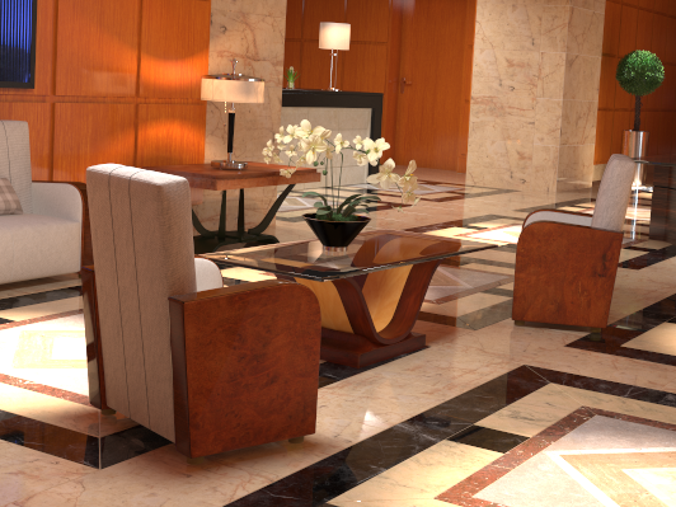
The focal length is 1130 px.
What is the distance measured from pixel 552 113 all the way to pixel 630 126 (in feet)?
12.5

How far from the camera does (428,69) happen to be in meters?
17.1

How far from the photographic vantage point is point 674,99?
765 inches

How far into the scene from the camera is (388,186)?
5309 mm

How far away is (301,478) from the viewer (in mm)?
3761

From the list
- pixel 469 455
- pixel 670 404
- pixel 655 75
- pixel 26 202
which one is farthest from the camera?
pixel 655 75

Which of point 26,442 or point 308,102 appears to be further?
point 308,102

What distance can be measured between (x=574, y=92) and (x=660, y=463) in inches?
433

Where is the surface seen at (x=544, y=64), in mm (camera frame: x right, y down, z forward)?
(2656, -2433, 14272)

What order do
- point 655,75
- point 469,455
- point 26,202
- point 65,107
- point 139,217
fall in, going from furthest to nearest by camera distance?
point 655,75 > point 65,107 > point 26,202 > point 469,455 > point 139,217

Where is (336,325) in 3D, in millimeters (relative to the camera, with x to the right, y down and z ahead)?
(-8, 341, 5372)

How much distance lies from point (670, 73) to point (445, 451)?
16341 mm

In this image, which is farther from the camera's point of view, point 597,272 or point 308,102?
point 308,102

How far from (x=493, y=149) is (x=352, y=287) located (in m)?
10.0

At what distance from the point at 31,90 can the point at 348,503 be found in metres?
4.63

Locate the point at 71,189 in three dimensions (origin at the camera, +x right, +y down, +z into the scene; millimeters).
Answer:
(-1602, -386, 6843)

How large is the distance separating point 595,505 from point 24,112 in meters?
4.93

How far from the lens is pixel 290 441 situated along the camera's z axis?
408cm

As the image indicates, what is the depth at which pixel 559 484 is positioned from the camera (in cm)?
381

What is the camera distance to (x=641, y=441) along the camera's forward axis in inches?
170

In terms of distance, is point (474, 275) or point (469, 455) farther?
point (474, 275)

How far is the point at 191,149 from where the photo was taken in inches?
343

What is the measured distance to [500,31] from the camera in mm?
14552
